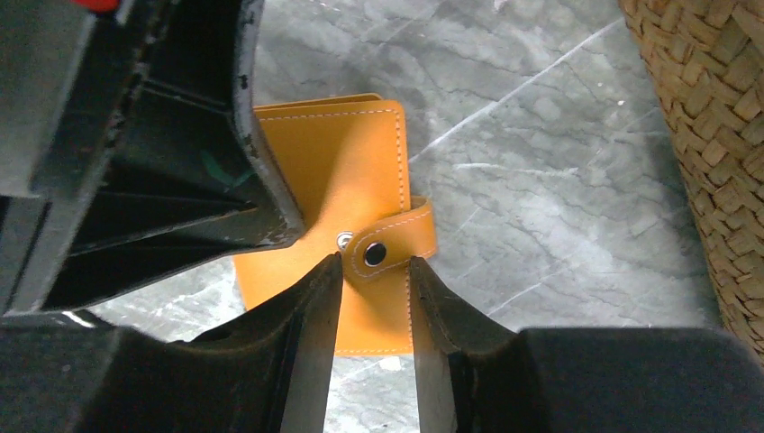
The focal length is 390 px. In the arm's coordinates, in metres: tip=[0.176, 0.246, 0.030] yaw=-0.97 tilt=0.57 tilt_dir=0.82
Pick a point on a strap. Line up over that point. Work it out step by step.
Strap: pixel (404, 232)
Going straight down, the gripper lands at: (373, 263)
Offset right in the image: about 0.011 m
Offset up in the image: about 0.013 m
Image right, in the arm's axes = (cos(yaw), sin(yaw)) = (cos(-0.97), sin(-0.97)) = (0.565, -0.825)
Image up, in the arm's axes = (-sin(yaw), cos(yaw)) = (0.825, 0.565)
Move = offset right * image right + offset up * image up = 0.011 * (0.565, -0.825) + 0.013 * (0.825, 0.565) = (0.017, -0.002) m
Goal = tip + move = (0.176, 0.246) + (0.017, -0.002) = (0.193, 0.244) m
Length of the move = sqrt(0.017^2 + (-0.002)^2) = 0.017 m
Lined up to begin with (within 0.02 m)? 0.017 < 0.02, so yes
